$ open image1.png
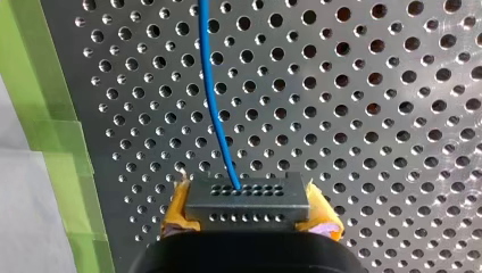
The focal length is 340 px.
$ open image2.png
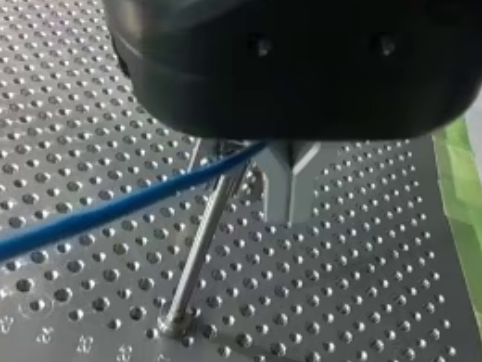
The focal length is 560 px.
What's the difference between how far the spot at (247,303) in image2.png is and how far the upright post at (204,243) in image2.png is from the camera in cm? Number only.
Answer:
7.0
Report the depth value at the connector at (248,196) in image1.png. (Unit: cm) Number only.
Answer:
11.0
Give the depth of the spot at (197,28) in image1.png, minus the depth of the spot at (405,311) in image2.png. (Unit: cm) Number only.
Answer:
-14.0
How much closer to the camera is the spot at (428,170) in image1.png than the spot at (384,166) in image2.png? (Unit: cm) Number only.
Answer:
23.5
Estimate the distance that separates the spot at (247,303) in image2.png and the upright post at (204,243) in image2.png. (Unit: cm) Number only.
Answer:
8.4
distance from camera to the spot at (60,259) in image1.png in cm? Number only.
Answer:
33.3
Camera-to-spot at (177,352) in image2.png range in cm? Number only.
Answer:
29.3
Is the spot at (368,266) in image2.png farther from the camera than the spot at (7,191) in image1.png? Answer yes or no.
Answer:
yes
